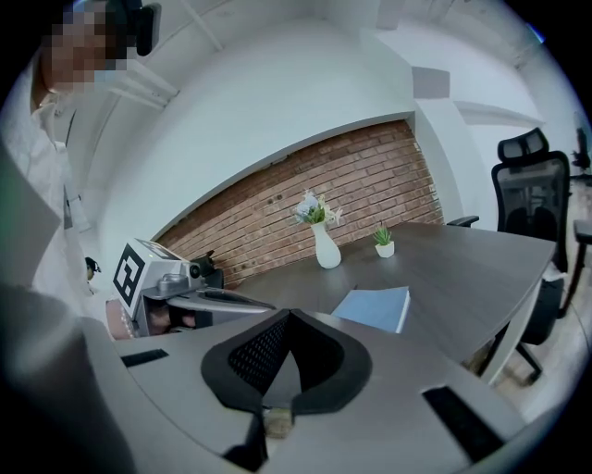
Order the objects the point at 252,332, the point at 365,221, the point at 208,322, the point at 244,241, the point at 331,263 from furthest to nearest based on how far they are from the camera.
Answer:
the point at 244,241 → the point at 365,221 → the point at 331,263 → the point at 208,322 → the point at 252,332

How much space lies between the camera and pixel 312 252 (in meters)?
0.909

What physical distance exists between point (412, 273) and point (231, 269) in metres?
1.100

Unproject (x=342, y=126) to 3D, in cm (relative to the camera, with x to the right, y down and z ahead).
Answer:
(28.9, -66.3, 64.6)

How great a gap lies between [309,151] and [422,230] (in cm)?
79.0

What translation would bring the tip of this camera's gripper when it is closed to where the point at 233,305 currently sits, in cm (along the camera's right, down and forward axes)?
(-4.5, 0.5, 0.6)

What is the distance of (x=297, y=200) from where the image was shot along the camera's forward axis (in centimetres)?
88.0

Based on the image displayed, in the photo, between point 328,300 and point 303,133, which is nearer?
point 328,300

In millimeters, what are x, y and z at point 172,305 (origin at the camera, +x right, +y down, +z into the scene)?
(-107, 58, 95)

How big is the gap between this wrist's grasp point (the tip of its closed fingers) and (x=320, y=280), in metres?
0.421

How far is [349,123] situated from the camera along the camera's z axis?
62.8cm

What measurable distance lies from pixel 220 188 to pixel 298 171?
1.787ft

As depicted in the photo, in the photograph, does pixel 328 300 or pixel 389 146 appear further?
pixel 389 146

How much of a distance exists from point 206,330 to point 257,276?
3.016 ft

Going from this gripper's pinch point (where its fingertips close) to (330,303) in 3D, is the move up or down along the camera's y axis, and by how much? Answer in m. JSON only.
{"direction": "down", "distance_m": 0.111}

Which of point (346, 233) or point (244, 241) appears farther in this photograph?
point (244, 241)

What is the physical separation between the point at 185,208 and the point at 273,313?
1169mm

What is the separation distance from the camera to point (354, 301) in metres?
0.294

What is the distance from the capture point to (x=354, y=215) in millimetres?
827

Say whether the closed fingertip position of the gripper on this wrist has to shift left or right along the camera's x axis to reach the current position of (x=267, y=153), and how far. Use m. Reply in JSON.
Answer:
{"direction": "left", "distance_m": 0.138}

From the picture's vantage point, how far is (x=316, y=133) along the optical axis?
0.670 m

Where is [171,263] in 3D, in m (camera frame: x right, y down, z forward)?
(-0.138, 0.025, 0.130)

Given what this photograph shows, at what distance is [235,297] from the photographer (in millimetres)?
162

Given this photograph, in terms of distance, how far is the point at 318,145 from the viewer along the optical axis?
0.798m

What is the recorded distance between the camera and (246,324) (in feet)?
0.249

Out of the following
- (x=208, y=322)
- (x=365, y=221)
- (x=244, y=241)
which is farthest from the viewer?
(x=244, y=241)

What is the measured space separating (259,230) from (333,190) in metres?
0.559
